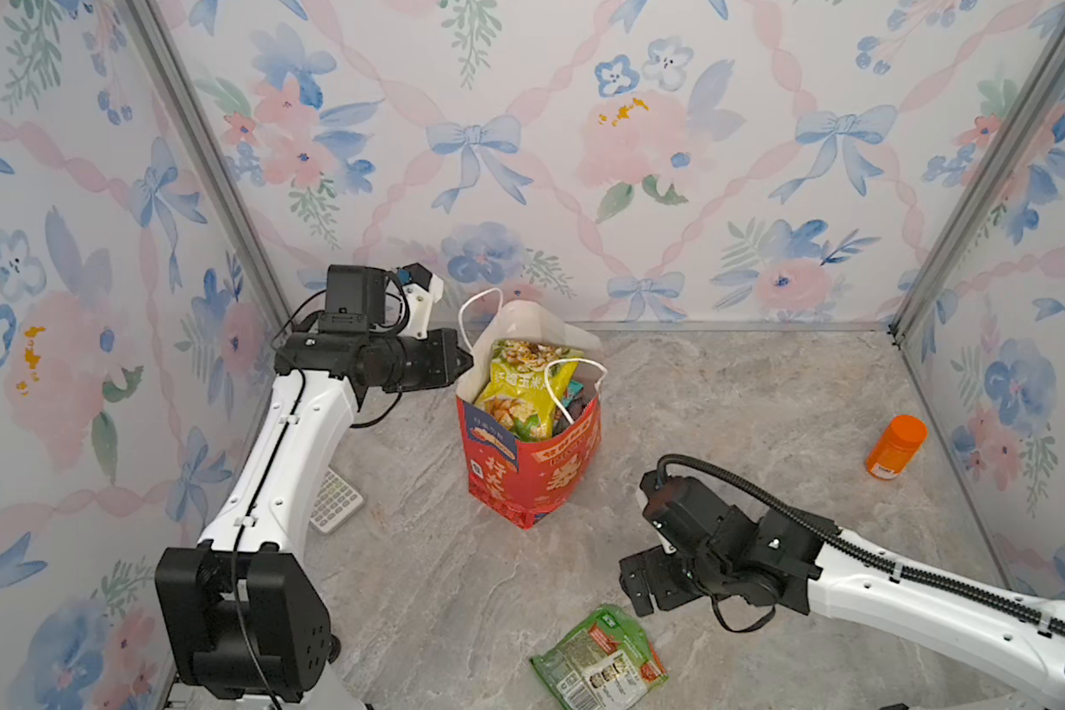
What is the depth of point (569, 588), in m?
0.908
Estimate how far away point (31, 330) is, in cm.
64.4
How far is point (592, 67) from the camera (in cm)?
91.0
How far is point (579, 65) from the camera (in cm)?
90.6
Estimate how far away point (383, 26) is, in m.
0.858
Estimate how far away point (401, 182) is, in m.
1.036
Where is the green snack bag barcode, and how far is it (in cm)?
(604, 666), 82.9 cm
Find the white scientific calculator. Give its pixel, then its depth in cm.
(338, 501), 97.9 cm
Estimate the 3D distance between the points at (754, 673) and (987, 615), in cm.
43.3
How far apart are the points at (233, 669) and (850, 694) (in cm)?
73.0
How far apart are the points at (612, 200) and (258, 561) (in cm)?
81.6
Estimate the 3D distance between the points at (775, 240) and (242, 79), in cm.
87.2
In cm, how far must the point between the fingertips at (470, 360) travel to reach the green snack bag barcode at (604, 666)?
43.1
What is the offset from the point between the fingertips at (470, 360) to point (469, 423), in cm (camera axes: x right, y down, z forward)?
-0.1, 8.2, -0.2
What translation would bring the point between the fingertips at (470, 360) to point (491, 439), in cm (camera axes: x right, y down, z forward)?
2.9, 10.1, -1.1
